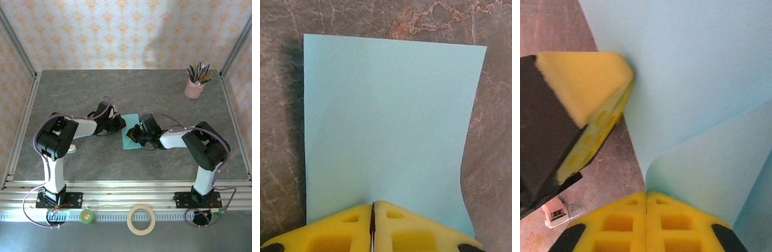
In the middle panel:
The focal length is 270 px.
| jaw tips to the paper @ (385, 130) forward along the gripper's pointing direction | 1.8 cm |
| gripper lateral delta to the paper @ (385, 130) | right 0.5 cm |
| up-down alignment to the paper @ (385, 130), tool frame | up 2.5 cm |
